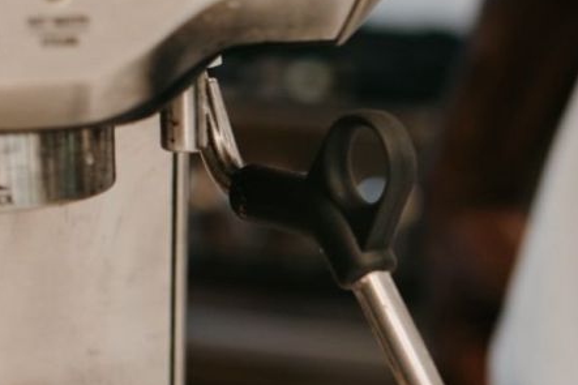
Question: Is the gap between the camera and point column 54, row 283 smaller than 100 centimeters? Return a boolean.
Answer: true

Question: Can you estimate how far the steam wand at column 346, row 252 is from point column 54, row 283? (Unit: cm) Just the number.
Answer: 12.8

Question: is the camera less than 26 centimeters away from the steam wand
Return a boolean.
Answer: false

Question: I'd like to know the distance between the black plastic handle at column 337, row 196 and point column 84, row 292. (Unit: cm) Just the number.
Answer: 12.6

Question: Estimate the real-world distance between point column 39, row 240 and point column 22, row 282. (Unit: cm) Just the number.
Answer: 1.3

